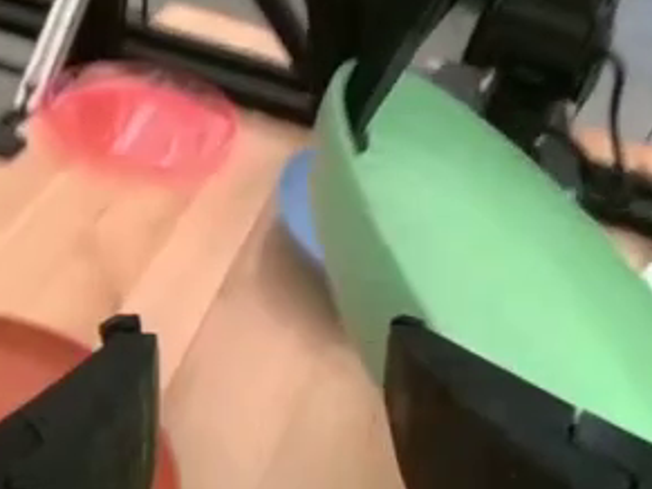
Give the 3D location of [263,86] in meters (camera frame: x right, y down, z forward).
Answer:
(-0.056, -0.138, 0.631)

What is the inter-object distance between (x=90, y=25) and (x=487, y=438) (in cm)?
60.8

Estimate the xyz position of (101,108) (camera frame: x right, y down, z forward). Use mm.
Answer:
(-178, -108, 558)

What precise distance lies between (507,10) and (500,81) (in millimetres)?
63

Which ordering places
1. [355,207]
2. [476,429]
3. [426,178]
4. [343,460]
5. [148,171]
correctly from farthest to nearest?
[148,171] > [343,460] > [426,178] > [355,207] > [476,429]

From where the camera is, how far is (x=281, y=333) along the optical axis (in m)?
0.424

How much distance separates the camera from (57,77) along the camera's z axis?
0.576 metres

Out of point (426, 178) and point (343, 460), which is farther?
point (343, 460)

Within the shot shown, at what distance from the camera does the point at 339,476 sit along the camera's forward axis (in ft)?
1.178

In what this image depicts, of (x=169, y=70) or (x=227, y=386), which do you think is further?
(x=169, y=70)

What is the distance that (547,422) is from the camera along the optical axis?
0.257 ft

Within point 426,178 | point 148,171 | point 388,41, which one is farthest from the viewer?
point 148,171

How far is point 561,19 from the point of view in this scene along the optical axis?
536mm

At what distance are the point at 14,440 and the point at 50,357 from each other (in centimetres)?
28.9

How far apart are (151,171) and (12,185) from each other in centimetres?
10.0

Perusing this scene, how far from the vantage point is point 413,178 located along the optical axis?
284 mm

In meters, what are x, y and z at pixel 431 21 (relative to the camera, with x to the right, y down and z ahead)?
(0.032, -0.069, 0.231)

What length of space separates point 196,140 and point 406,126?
0.287 meters

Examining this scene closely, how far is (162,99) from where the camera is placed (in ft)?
1.927

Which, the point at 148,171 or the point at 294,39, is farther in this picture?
the point at 294,39

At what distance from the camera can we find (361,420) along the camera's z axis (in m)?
0.391

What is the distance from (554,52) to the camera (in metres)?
0.549

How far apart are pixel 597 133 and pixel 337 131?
0.602m
